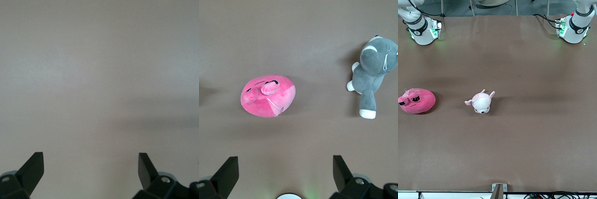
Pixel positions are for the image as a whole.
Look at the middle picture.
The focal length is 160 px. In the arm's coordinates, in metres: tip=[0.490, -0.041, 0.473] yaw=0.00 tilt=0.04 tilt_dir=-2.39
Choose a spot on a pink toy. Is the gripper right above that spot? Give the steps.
Pink toy: at (268, 96)
Going straight down, the gripper lands at: (295, 98)
Error right in the picture ~ -0.078 m
Error up in the picture ~ 0.025 m
Picture right, in the arm's axes = (cos(yaw), sin(yaw)) = (cos(0.00), sin(0.00)) = (1.000, 0.000)
Picture up, in the arm's axes = (-sin(yaw), cos(yaw)) = (0.000, 1.000)
Move = error right * picture right + error up * picture up = -0.078 * (1.000, 0.000) + 0.025 * (0.000, 1.000) = (-0.078, 0.025) m
Target = tip + move = (0.490, -0.041) + (-0.078, 0.025) = (0.412, -0.016) m
Distance to move = sqrt((-0.078)**2 + 0.025**2) = 0.082 m
Lined up (within 0.02 m)? 0.082 >= 0.02, so no
